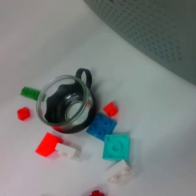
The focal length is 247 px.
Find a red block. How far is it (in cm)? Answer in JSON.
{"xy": [48, 143], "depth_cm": 34.6}
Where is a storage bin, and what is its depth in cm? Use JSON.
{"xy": [182, 36], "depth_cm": 23.6}
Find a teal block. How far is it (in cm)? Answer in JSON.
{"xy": [116, 147], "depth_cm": 31.4}
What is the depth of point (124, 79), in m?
0.37
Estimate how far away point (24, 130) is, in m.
0.39
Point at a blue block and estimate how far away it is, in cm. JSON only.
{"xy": [101, 126], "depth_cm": 33.5}
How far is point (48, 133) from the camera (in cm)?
35.2
